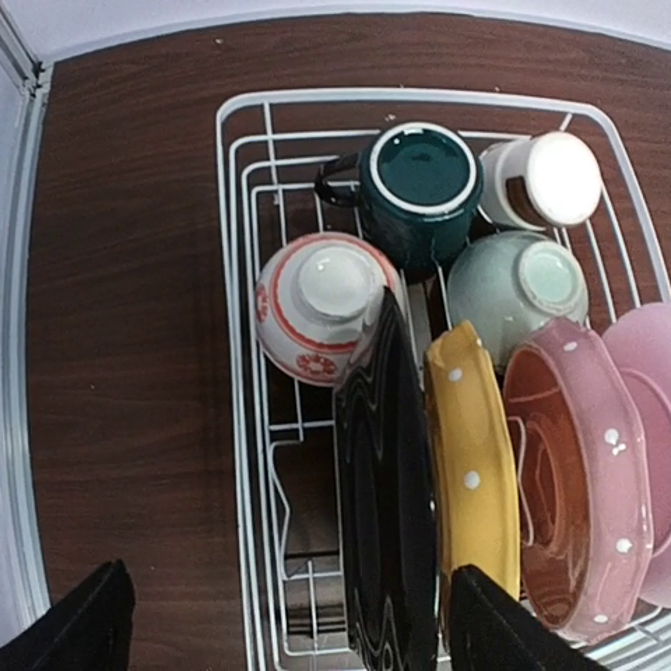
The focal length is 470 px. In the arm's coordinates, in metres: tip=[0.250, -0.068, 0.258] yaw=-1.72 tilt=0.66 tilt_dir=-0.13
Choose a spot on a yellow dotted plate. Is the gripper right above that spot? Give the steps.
Yellow dotted plate: at (475, 482)
Where the gripper would land: (294, 501)
Offset right in the image: about 0.069 m
Offset up in the image: about 0.019 m
Image right, in the arm's axes = (cos(yaw), sin(yaw)) = (cos(-1.72), sin(-1.72)) = (-0.149, -0.989)
Image up, in the arm's axes = (-sin(yaw), cos(yaw)) = (0.989, -0.149)
Move = offset right * image right + offset up * image up = 0.069 * (-0.149, -0.989) + 0.019 * (0.989, -0.149) = (0.009, -0.071) m
Target = tip + move = (0.250, -0.068) + (0.009, -0.071) = (0.259, -0.139) m
Distance to move = sqrt(0.009^2 + (-0.071)^2) = 0.072 m
Lined up (within 0.02 m)? 0.072 >= 0.02, so no
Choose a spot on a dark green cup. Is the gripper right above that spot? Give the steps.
Dark green cup: at (417, 199)
Where the gripper would land: (294, 501)
Offset right in the image: about 0.077 m
Offset up in the image: about 0.183 m
Image right, in the arm's axes = (cos(yaw), sin(yaw)) = (cos(-1.72), sin(-1.72)) = (-0.149, -0.989)
Image up, in the arm's axes = (-sin(yaw), cos(yaw)) = (0.989, -0.149)
Move = offset right * image right + offset up * image up = 0.077 * (-0.149, -0.989) + 0.183 * (0.989, -0.149) = (0.170, -0.103) m
Target = tip + move = (0.250, -0.068) + (0.170, -0.103) = (0.420, -0.171) m
Distance to move = sqrt(0.170^2 + (-0.103)^2) = 0.199 m
Lined up (within 0.02 m)? 0.199 >= 0.02, so no
